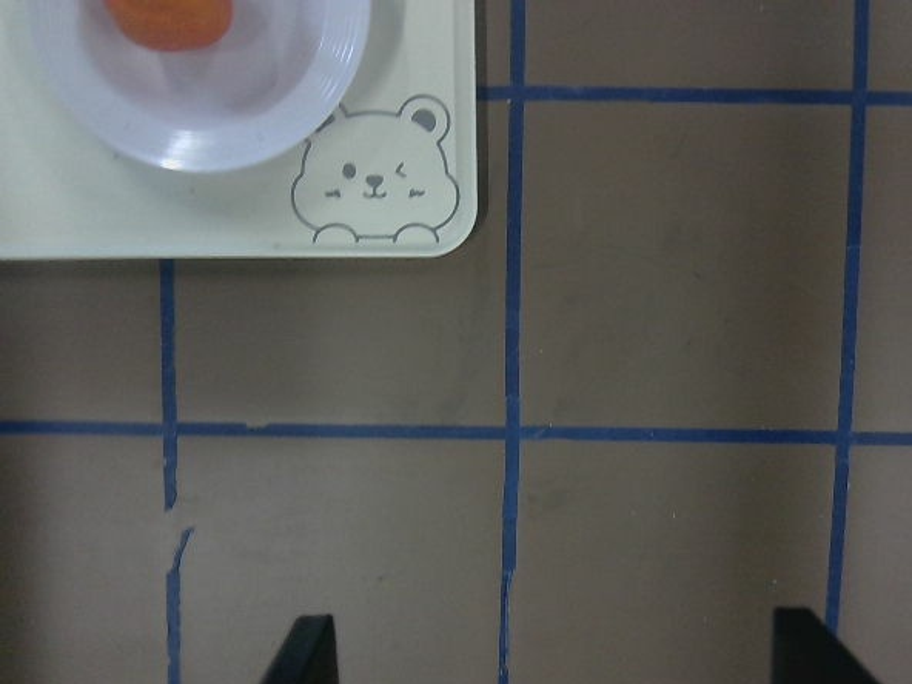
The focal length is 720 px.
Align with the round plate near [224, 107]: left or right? Left
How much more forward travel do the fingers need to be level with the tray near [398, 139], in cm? 35.2 centimetres
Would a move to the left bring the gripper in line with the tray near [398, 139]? Yes
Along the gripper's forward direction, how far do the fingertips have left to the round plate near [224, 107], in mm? 349 millimetres
